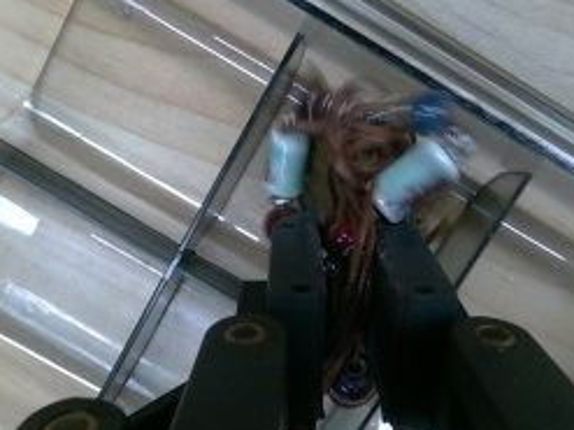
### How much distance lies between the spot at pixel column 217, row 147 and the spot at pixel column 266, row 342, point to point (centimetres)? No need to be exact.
8 centimetres

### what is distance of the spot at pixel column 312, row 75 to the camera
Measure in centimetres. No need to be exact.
14 centimetres

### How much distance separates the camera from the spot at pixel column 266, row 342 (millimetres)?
69 millimetres

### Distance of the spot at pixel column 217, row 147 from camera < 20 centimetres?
yes

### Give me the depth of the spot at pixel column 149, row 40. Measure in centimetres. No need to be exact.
14 centimetres

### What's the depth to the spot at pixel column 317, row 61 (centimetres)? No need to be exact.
13 centimetres

